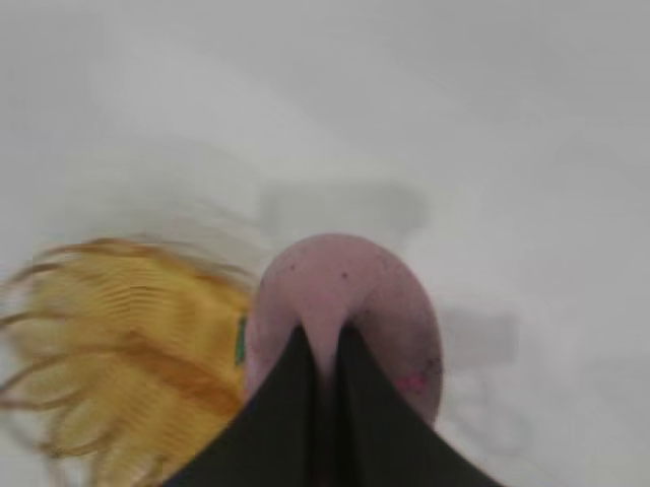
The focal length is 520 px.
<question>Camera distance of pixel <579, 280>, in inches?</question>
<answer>Approximately 10.1 in.</answer>
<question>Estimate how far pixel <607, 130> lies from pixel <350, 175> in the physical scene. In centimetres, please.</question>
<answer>Roughly 13.0 cm.</answer>
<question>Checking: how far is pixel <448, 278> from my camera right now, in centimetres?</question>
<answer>26.5 cm from the camera.</answer>
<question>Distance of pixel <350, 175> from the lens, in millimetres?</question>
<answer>270 mm.</answer>
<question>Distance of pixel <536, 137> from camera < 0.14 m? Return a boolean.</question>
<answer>false</answer>
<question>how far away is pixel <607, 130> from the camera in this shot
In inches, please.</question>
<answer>It's 10.3 in away.</answer>
